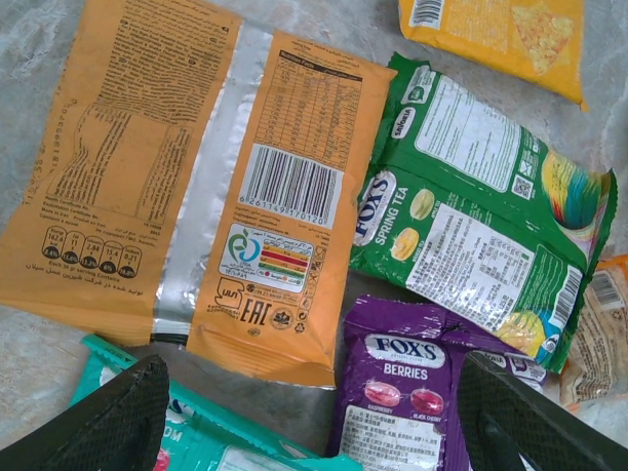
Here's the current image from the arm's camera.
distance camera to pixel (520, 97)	27.1 cm.
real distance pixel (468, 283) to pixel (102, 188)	17.9 cm.
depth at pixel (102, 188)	16.2 cm.
